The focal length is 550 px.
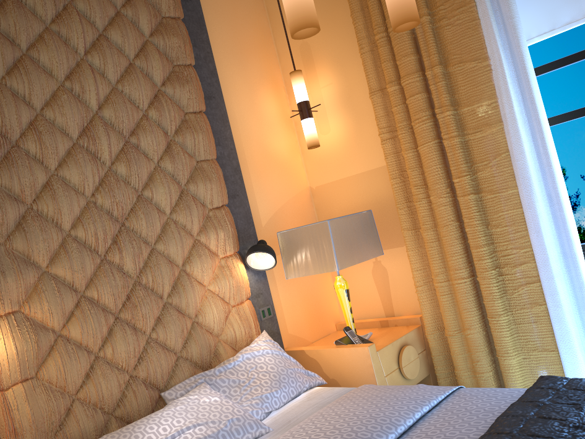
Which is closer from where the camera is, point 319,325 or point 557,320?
point 557,320

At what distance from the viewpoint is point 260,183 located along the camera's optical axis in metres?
3.69

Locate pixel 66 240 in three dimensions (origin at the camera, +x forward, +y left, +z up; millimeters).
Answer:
(2547, 1055, -98)

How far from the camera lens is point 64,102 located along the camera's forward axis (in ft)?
8.69

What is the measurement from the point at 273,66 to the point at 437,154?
1501mm

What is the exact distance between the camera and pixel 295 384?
115 inches

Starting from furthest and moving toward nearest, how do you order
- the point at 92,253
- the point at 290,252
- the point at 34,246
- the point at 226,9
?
1. the point at 226,9
2. the point at 290,252
3. the point at 92,253
4. the point at 34,246

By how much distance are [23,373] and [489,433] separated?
184cm

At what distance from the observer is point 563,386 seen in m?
2.09

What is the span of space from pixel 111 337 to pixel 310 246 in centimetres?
123

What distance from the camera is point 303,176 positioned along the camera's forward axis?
4.04 metres

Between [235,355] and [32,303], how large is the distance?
1.15 meters

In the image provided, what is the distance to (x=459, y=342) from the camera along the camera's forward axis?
10.6ft

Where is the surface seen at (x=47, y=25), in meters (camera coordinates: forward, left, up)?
(2.70, 1.21, 0.96)

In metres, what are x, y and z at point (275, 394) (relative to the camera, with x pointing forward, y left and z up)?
(2.79, 0.09, -0.89)

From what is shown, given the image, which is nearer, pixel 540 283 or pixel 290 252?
pixel 540 283

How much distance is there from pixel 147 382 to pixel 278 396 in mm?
664

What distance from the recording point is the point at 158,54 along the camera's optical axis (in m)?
3.14

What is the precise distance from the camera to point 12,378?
2.25 metres

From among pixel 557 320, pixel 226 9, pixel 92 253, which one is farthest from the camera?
pixel 226 9

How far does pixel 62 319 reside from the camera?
2448mm

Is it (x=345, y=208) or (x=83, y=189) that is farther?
(x=345, y=208)

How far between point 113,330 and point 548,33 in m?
2.81
